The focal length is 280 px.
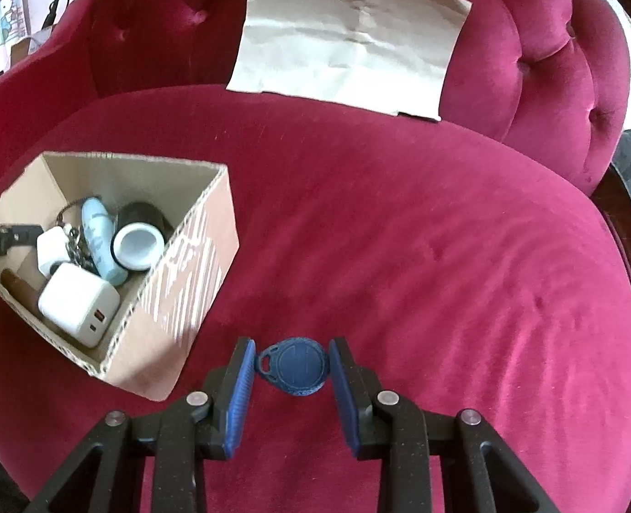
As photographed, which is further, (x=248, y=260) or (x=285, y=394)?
(x=248, y=260)

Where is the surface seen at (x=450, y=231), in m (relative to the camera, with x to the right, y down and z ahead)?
(0.113, -0.022, 0.216)

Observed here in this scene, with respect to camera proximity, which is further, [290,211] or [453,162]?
[453,162]

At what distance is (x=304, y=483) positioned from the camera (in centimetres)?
11.0

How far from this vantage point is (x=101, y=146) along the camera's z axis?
0.267 meters

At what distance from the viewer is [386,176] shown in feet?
0.812

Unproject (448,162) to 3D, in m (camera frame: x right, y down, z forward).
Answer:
(0.149, -0.106, 0.277)

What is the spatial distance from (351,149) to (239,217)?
13.7cm

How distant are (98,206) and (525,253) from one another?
376mm

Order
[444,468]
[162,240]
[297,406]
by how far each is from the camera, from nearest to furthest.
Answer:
1. [444,468]
2. [297,406]
3. [162,240]

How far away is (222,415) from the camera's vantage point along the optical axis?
67 millimetres

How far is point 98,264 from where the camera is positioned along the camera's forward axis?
14.7 cm

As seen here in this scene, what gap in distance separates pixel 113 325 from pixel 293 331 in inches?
4.58

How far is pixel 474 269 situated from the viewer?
0.645ft

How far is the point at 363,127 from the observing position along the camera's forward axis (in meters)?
0.298

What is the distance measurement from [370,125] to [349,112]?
1.52 inches

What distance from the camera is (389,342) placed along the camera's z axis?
16.1cm

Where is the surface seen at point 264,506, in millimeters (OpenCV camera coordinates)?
(-23, 128, 100)

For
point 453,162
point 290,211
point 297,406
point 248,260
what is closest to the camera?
point 297,406

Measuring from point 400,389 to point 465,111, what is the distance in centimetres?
41.1

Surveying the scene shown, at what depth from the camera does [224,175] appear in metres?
0.136

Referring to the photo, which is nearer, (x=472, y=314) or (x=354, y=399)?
(x=354, y=399)

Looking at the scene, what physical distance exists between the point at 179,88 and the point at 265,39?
6.64 inches
